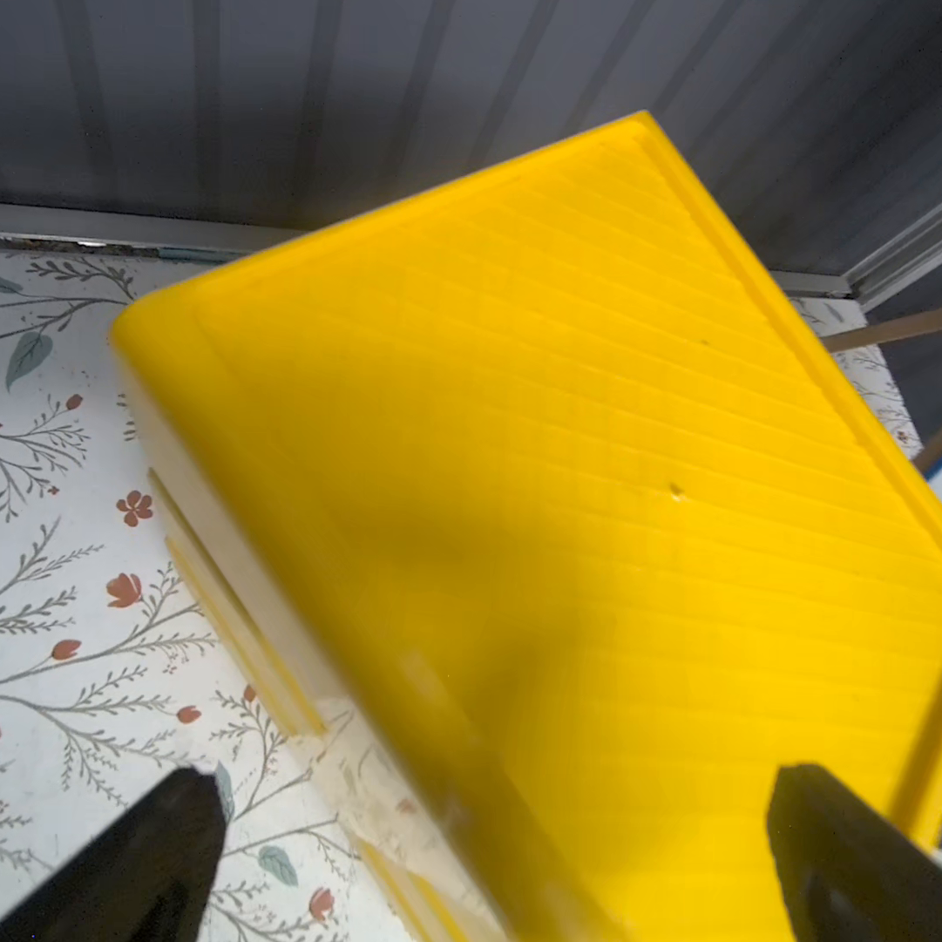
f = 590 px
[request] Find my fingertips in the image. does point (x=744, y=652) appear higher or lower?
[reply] Point (x=744, y=652) is higher in the image.
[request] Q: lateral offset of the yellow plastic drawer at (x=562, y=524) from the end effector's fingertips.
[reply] Roughly 17 mm to the right for the yellow plastic drawer at (x=562, y=524).
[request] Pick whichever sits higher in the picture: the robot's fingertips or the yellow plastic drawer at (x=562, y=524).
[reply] The yellow plastic drawer at (x=562, y=524) is higher in the picture.
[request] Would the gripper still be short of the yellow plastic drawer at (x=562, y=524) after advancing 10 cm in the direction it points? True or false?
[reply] false
